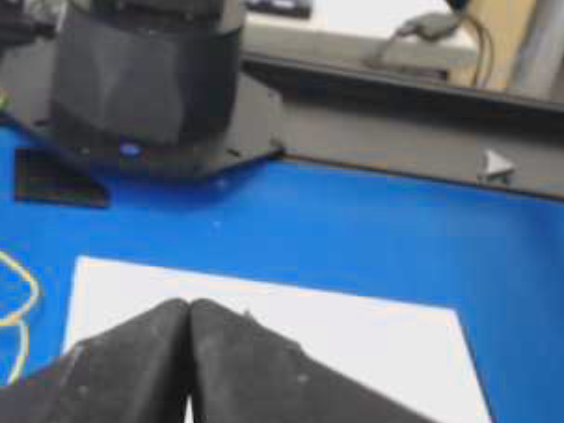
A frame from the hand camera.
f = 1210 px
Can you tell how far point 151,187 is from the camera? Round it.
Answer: 77 cm
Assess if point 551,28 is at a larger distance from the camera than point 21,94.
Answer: Yes
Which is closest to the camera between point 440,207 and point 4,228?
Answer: Point 4,228
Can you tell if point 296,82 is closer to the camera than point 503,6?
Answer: Yes
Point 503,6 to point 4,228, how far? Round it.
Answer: 183 cm
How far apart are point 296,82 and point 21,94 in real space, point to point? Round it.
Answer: 24 cm
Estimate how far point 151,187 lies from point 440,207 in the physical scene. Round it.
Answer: 19 cm
